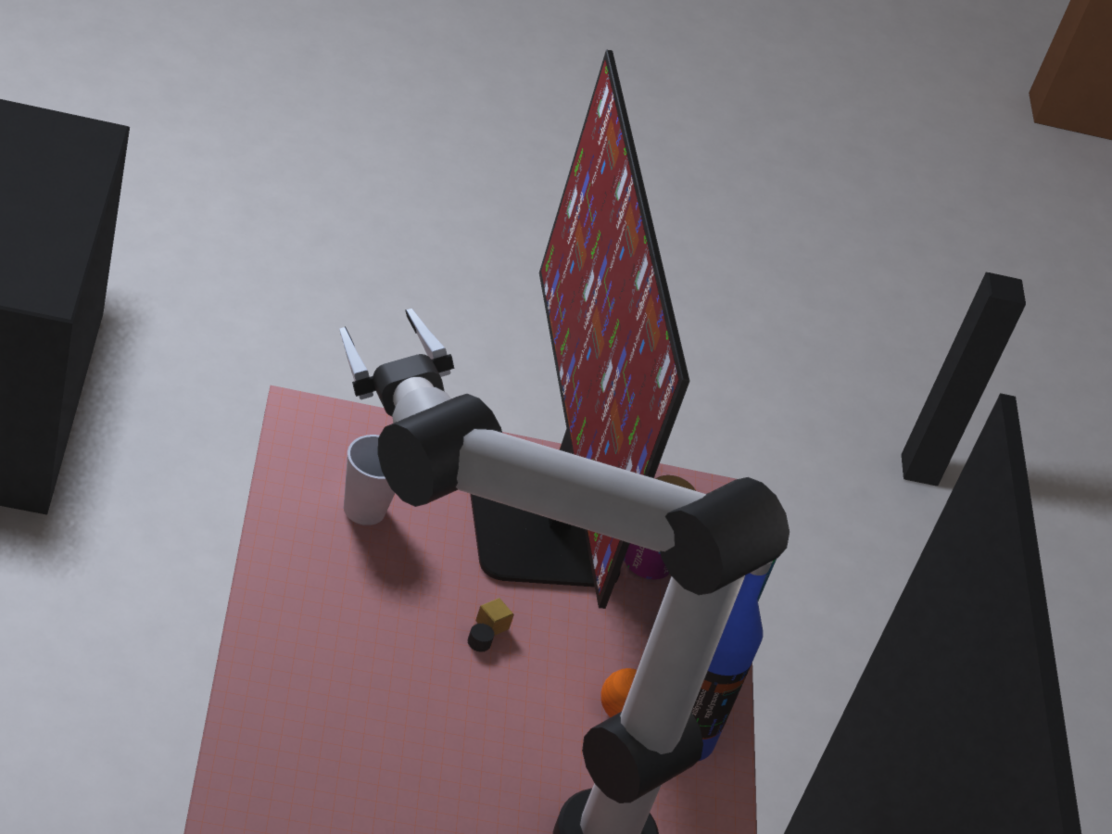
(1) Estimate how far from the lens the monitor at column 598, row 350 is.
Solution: 2.69 m
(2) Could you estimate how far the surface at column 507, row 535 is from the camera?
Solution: 2.84 m
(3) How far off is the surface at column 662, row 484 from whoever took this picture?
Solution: 2.24 m
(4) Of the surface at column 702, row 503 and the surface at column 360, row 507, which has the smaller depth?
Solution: the surface at column 702, row 503
